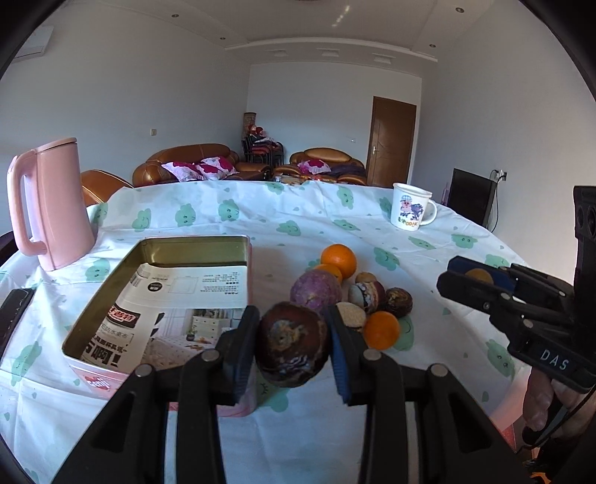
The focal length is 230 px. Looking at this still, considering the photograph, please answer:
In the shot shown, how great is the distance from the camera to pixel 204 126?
10.231 feet

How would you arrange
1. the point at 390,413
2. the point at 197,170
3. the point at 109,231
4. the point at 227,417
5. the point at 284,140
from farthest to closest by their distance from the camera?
1. the point at 284,140
2. the point at 197,170
3. the point at 109,231
4. the point at 227,417
5. the point at 390,413

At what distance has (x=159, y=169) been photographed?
6.995 feet

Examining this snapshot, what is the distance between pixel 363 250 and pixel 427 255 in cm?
14.0

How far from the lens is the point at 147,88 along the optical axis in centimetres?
180.6

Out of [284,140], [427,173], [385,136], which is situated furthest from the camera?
[284,140]

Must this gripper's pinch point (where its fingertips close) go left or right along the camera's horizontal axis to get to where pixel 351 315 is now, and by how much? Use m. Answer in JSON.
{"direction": "right", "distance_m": 0.052}

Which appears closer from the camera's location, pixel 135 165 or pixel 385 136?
pixel 135 165

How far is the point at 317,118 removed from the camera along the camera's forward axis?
3909mm

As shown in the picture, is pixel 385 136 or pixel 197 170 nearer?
pixel 197 170

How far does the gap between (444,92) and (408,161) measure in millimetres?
1722

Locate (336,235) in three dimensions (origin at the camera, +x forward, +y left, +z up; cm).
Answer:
(40.5, -8.1, 3.5)

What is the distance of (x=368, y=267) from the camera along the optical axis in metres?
0.319

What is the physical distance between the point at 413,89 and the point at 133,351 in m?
5.157

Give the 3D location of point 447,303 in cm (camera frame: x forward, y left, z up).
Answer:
(24.6, -20.7, -6.5)

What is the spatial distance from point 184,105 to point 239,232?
339.5 centimetres

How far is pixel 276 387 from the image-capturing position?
15.1cm

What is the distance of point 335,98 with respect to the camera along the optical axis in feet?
11.961

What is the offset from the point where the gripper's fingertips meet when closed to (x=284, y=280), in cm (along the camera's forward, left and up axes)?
(14.9, 0.9, 0.4)

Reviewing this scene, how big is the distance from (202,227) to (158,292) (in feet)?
0.651

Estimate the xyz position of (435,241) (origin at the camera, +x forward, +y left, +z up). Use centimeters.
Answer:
(44.1, -32.5, 3.0)

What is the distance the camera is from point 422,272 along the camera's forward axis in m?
0.316

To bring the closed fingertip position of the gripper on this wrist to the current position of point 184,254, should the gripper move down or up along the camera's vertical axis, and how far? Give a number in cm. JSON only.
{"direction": "up", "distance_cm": 3.6}

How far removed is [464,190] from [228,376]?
2261 millimetres

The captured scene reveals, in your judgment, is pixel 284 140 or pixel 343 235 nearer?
pixel 343 235

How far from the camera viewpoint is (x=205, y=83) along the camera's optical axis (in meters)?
2.734

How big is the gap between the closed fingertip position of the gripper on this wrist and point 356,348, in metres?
0.056
